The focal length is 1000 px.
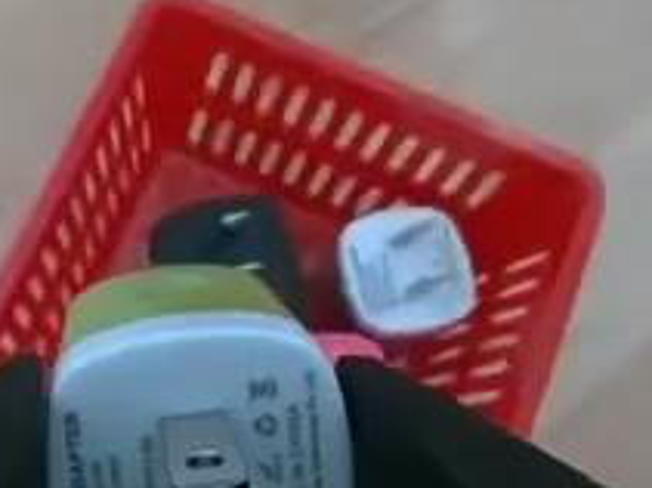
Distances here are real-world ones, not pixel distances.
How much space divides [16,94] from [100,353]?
0.652ft

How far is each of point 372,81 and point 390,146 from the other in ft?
0.065

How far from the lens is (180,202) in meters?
0.269

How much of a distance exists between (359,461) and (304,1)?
0.740 ft

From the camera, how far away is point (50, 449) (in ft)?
0.296

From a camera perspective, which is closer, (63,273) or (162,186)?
(63,273)

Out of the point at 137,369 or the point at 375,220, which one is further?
the point at 375,220

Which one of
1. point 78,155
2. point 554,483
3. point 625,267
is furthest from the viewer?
point 625,267

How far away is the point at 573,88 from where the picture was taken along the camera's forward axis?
314mm

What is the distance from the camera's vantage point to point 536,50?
1.033 feet

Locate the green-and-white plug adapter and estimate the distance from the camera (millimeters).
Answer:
(186, 461), 92 millimeters

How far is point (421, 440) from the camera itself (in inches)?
3.43

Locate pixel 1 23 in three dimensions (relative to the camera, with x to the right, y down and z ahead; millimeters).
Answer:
(-93, -64, 277)

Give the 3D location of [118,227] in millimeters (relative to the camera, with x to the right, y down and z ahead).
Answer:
(-54, -4, 257)

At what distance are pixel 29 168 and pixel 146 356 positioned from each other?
189mm

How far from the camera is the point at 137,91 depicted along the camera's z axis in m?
0.233

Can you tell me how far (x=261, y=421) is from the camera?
3.72 inches

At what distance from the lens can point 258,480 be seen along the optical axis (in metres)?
0.095
